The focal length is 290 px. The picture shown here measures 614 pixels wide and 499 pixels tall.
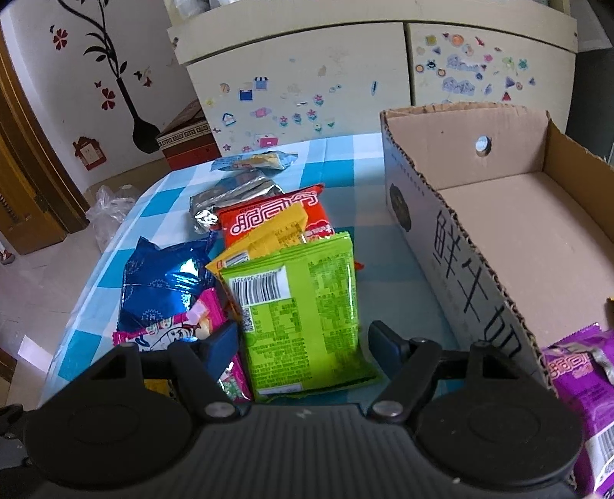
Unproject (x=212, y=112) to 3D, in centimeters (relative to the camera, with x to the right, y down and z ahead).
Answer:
(-11.7, -18.8, 32.3)

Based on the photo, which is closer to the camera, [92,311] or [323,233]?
[323,233]

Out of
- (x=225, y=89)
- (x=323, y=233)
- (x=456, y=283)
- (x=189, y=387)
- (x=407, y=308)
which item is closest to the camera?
(x=189, y=387)

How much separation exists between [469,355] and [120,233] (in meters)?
0.38

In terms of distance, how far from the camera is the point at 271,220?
0.548 ft

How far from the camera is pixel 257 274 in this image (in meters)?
0.14

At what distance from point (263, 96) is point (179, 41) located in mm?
133

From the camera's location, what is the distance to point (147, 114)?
77.4 centimetres

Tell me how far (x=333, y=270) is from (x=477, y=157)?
0.556ft

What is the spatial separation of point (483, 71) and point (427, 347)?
0.34 meters

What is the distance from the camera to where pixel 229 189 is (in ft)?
0.83

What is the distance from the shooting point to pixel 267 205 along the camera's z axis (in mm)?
217

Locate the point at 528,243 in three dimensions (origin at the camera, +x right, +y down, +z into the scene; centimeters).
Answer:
(16.5, -1.1, 16.2)

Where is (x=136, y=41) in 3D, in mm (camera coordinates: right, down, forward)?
(-508, -661, 571)

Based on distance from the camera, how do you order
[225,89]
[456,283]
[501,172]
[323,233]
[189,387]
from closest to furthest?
1. [189,387]
2. [456,283]
3. [323,233]
4. [501,172]
5. [225,89]

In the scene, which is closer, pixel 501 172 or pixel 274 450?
pixel 274 450

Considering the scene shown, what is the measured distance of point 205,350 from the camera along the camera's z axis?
9.7 cm

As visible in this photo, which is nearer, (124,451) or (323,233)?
(124,451)

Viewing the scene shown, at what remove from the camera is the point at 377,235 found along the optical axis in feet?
0.70

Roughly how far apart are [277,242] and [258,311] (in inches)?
1.62

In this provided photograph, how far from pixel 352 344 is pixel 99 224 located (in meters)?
0.82

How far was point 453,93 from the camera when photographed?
0.879 feet

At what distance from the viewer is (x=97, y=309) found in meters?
0.23
